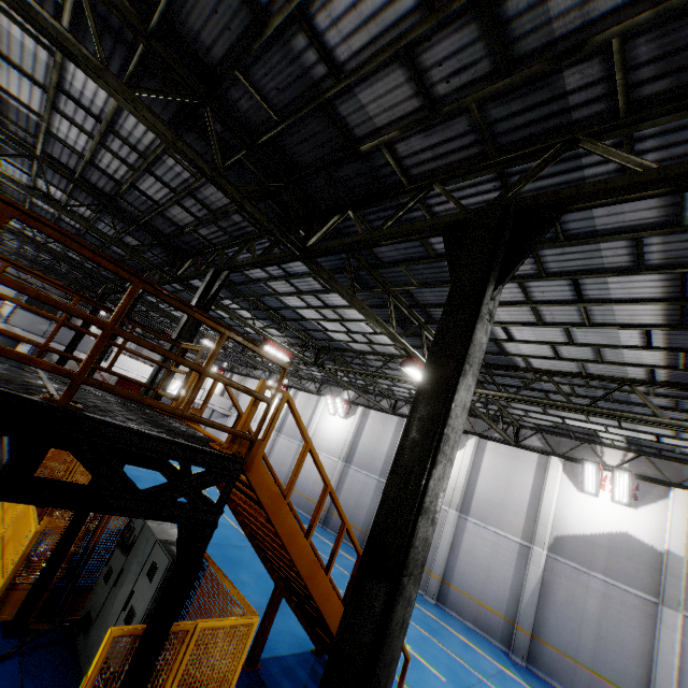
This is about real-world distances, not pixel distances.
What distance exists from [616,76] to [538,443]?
16323 mm

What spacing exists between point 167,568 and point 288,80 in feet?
25.1

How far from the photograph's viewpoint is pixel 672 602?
11.6 m

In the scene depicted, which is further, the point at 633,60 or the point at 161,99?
the point at 161,99

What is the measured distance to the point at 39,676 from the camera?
5.24 metres

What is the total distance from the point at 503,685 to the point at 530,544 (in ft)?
17.6

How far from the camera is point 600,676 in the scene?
11945mm

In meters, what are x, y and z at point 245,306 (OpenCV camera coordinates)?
(-4.70, -1.77, 16.44)

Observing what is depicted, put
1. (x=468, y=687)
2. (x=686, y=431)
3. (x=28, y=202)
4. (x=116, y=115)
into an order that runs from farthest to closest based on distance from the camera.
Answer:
(x=28, y=202) → (x=468, y=687) → (x=686, y=431) → (x=116, y=115)

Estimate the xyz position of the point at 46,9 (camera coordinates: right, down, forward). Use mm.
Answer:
(-4634, -5221, 5363)

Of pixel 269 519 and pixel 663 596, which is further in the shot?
pixel 663 596

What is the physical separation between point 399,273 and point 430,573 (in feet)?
50.2

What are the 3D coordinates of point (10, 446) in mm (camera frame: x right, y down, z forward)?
(-3260, 1003, 3359)

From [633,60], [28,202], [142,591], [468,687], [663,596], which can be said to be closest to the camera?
[633,60]

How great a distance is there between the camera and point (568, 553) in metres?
13.9

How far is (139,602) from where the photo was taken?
547 cm

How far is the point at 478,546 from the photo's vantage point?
629 inches

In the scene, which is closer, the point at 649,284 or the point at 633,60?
the point at 633,60

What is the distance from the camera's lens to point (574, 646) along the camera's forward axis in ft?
41.5

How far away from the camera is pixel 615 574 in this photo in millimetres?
12844

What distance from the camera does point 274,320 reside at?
16766 millimetres

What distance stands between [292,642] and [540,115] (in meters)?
11.8

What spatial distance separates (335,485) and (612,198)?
72.1ft
